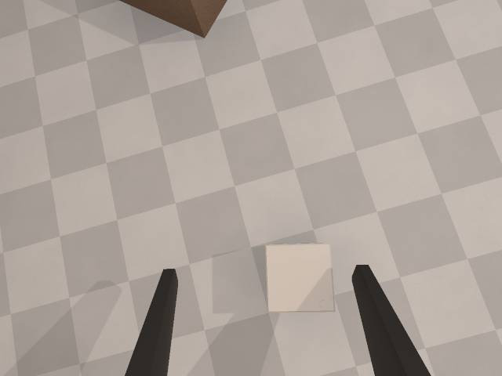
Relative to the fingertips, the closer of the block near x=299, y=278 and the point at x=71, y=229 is the block near x=299, y=278.
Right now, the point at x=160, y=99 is 13.0 cm from the gripper tips.
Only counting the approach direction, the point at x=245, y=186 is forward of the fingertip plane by 6.2 cm.
